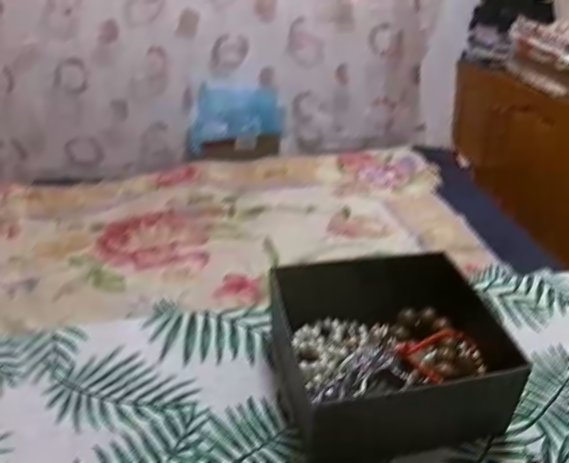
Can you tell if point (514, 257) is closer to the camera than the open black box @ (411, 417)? nope
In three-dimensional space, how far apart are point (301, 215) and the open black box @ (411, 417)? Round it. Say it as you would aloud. ninety-seven centimetres
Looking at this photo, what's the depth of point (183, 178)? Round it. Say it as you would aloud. one hundred forty-two centimetres
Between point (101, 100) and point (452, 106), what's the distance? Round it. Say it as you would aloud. one hundred fifty-two centimetres
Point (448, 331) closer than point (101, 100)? yep
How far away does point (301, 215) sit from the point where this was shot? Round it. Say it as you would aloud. one hundred twenty-two centimetres
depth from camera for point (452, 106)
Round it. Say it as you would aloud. two hundred twenty-eight centimetres
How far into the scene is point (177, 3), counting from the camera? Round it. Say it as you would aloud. one hundred eighty-nine centimetres
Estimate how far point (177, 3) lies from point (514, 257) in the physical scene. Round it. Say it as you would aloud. one hundred fifty-six centimetres
